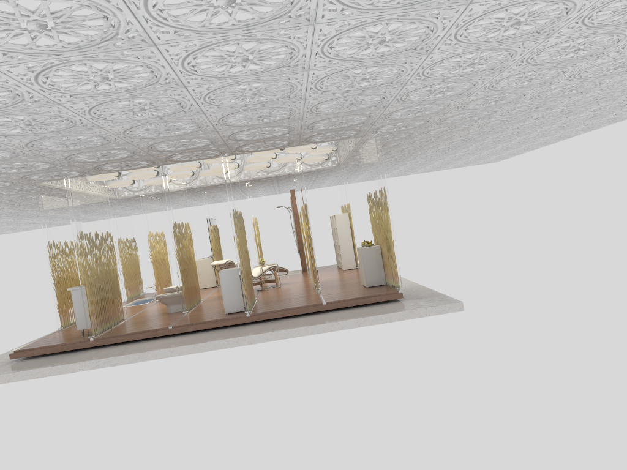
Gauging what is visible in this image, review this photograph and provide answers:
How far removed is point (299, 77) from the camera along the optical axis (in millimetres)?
5629

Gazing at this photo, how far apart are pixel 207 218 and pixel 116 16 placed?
1132cm

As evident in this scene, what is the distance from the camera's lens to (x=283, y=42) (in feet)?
14.8

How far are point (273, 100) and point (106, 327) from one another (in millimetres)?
5212

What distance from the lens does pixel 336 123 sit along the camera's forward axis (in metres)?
8.57

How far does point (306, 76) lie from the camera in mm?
5644

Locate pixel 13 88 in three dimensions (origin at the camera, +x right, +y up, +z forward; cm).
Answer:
(-257, 126, 466)

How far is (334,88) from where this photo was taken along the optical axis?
6346 mm

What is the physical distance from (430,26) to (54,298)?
8.81m

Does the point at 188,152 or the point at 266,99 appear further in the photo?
the point at 188,152

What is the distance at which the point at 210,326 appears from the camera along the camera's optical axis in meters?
8.66

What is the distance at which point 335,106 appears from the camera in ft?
23.9

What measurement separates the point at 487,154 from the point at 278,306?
11842 millimetres

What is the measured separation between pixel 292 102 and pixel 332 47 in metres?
1.91

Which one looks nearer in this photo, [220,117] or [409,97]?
[220,117]

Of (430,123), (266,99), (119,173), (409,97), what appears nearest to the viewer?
(266,99)

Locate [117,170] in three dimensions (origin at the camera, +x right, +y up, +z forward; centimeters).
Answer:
(-358, 118, 994)

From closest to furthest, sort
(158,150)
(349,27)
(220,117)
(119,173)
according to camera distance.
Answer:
(349,27) → (220,117) → (158,150) → (119,173)

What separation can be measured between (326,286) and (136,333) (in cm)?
392

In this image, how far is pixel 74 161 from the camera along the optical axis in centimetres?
841

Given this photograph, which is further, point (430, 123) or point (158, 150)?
point (430, 123)

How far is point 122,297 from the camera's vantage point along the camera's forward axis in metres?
10.3

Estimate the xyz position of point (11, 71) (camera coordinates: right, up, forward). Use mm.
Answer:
(-2364, 1284, 4256)
